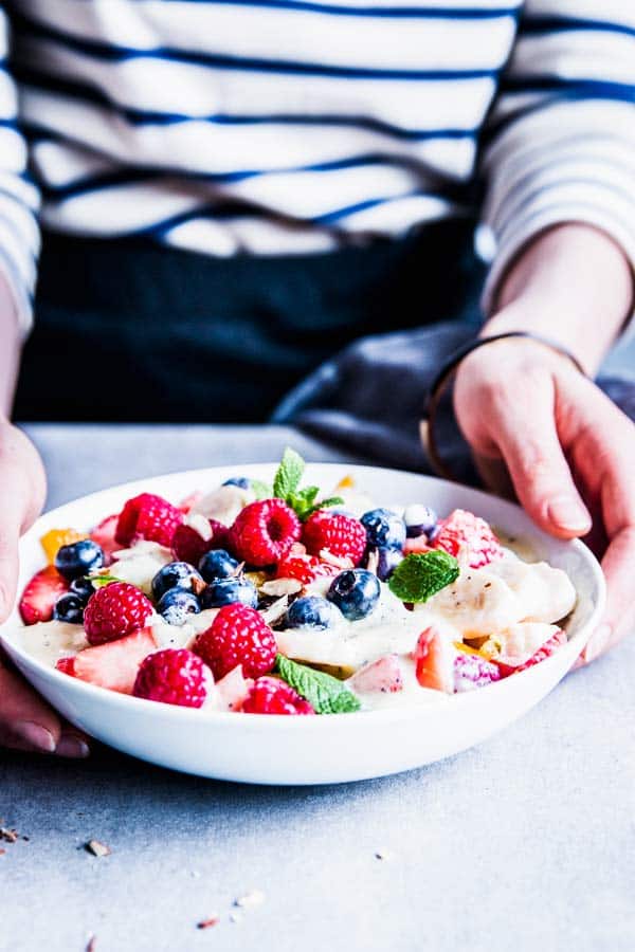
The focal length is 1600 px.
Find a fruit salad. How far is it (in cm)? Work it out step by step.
Position in the image: (290, 602)
Endpoints: (23, 598), (574, 602)
Size in the image = √((574 − 23)² + (602 − 598)²) = 551 px
Real size ≈ 19.2 cm
Distance from the camera = focal length × real size / size in the image = 1600 × 19.2 / 551 = 55.8 cm
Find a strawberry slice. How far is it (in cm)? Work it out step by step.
Position in the image: (111, 661)
Endpoints: (64, 673), (156, 647)
Size in the image = √((156 − 64)² + (673 − 647)²) = 96 px
Real size ≈ 3.1 cm
Distance from the camera = focal length × real size / size in the image = 1600 × 3.1 / 96 = 51.7 cm
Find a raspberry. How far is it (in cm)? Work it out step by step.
Position in the image: (237, 642)
Endpoints: (196, 639), (276, 646)
Size in the image = √((276 − 196)² + (646 − 639)²) = 80 px
Real size ≈ 2.6 cm
Distance from the camera = focal length × real size / size in the image = 1600 × 2.6 / 80 = 52.0 cm
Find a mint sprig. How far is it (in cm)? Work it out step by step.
Position in the image: (316, 688)
Endpoints: (275, 662), (358, 710)
Size in the image = √((358 − 275)² + (710 − 662)²) = 96 px
Real size ≈ 3.0 cm
Distance from the camera = focal length × real size / size in the image = 1600 × 3.0 / 96 = 50.0 cm
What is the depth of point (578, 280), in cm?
74.5
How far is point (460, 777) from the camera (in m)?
0.541
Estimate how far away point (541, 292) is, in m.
0.737
